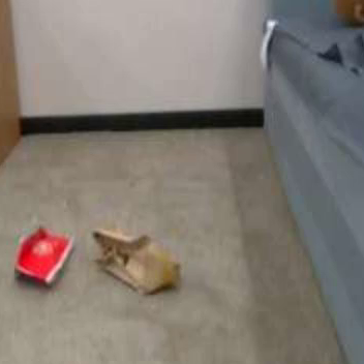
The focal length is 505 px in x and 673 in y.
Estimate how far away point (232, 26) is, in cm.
159.1
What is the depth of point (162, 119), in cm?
168.2
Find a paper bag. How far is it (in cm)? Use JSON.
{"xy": [136, 261], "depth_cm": 94.1}
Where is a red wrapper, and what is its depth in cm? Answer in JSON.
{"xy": [42, 255], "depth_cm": 98.8}
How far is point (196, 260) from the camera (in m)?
1.007
